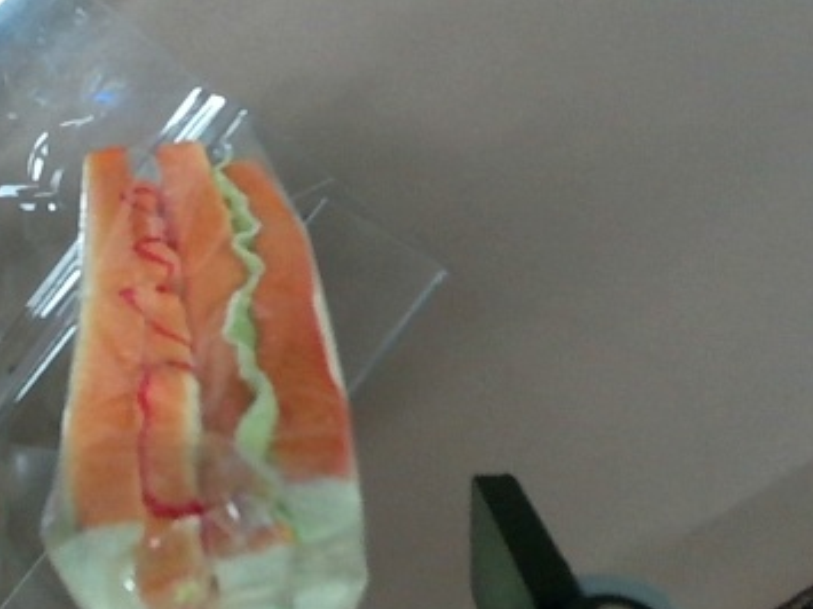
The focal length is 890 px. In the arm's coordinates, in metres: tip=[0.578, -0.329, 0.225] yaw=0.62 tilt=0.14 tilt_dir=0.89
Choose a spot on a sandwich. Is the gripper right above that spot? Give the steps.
Sandwich: pixel (204, 422)
Where the gripper would land: (220, 484)
Gap right in the picture ≈ -0.002 m
Gap up in the picture ≈ 0.014 m
Picture right, in the arm's axes = (cos(yaw), sin(yaw)) = (cos(0.62), sin(0.62)) = (0.814, 0.581)
Picture up, in the arm's axes = (-sin(yaw), cos(yaw)) = (-0.581, 0.814)
Move = gap right × picture right + gap up × picture up = -0.002 × (0.814, 0.581) + 0.014 × (-0.581, 0.814) = (-0.010, 0.010) m
New position = tip + move = (0.578, -0.329) + (-0.010, 0.010) = (0.568, -0.319) m
Length of the move = √((-0.010)² + 0.010²) = 0.014 m
Lined up (within 0.02 m)? 0.014 < 0.02, so yes
